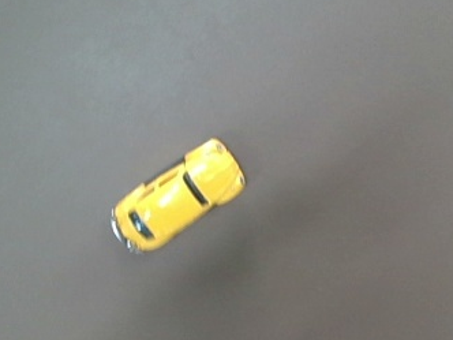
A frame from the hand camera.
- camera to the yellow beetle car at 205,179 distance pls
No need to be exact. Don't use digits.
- four hundred six millimetres
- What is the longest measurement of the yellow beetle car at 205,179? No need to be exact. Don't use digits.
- one hundred twelve millimetres
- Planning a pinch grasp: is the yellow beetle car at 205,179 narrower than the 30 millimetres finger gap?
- no
